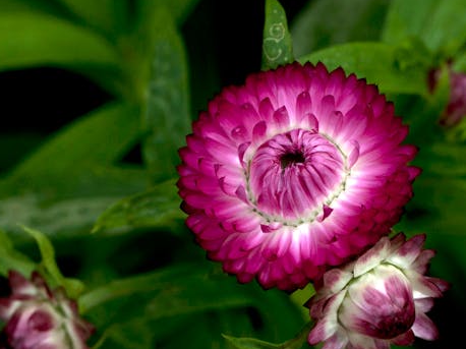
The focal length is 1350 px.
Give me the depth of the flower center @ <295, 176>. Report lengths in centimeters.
approximately 22.9 cm
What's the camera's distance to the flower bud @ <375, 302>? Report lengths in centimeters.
approximately 23.0 cm
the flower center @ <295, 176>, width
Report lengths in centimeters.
approximately 1.7 cm
